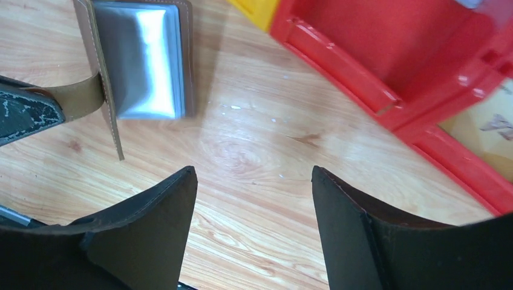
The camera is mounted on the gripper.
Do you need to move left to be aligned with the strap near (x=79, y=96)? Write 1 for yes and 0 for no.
1
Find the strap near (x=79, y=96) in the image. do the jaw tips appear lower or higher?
lower
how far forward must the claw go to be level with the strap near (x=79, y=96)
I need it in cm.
3.3cm
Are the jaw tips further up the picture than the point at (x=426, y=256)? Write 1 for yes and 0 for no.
1
